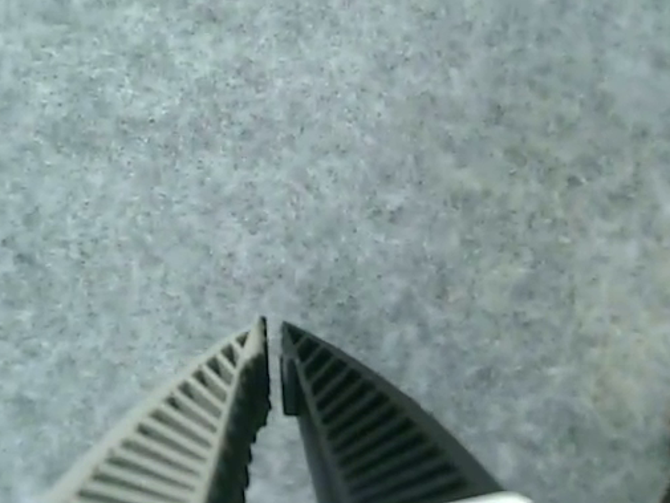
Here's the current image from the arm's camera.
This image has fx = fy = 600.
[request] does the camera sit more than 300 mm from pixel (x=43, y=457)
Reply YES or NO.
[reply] NO
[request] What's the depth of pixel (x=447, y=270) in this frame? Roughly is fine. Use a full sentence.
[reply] The depth of pixel (x=447, y=270) is 158 mm.
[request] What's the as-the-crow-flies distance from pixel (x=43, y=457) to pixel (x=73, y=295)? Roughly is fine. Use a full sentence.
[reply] Pixel (x=73, y=295) lies at a distance from pixel (x=43, y=457) of about 39 mm.
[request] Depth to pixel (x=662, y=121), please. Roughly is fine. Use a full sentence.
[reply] The photo places pixel (x=662, y=121) at a depth of 168 mm.
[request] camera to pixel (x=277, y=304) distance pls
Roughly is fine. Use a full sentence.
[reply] Along the camera's viewing axis, pixel (x=277, y=304) is 152 mm out.
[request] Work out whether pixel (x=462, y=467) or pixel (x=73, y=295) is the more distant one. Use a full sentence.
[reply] Between pixel (x=462, y=467) and pixel (x=73, y=295), the greater distance from the camera belongs to pixel (x=73, y=295).
